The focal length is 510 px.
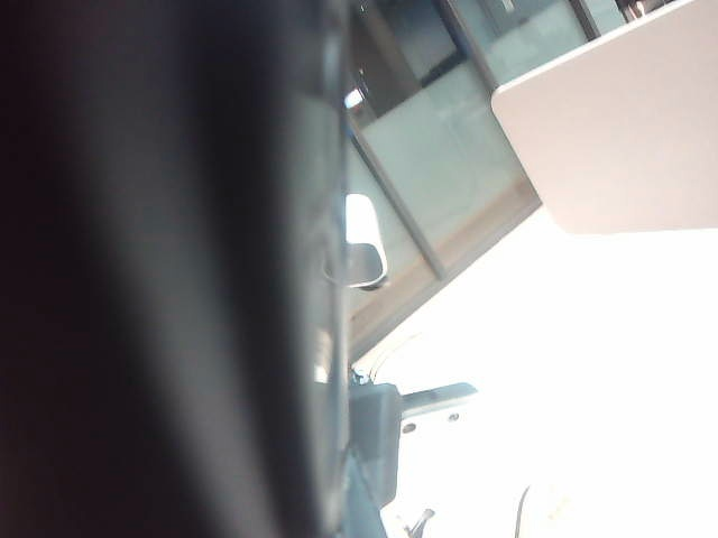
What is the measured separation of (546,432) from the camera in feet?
1.991

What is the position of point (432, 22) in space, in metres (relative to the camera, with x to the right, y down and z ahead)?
(0.425, -1.551, 3.249)

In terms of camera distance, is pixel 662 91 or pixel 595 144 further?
pixel 595 144

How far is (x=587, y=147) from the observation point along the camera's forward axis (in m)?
0.839

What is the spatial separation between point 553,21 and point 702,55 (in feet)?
10.928

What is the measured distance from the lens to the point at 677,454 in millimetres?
482

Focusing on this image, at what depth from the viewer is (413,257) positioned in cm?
328.3

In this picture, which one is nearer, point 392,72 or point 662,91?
point 662,91

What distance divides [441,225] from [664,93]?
2663mm

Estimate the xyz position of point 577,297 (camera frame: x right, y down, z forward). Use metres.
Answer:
(0.343, 0.049, 0.828)

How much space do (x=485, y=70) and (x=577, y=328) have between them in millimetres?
2974

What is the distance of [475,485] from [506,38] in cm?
339.4

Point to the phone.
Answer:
[168, 269]

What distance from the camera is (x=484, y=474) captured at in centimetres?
60.6

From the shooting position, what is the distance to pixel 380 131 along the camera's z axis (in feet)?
10.437

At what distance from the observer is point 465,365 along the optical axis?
0.844 metres

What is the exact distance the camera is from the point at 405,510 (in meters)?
0.630
